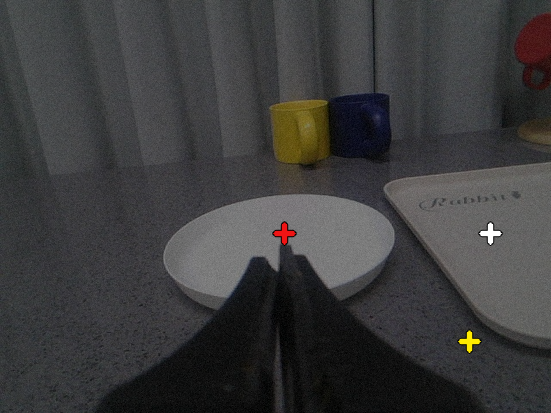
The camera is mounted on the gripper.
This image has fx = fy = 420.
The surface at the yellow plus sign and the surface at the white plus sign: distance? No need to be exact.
138 mm
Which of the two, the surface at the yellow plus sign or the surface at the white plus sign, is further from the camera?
the surface at the white plus sign
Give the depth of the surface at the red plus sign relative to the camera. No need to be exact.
397 mm
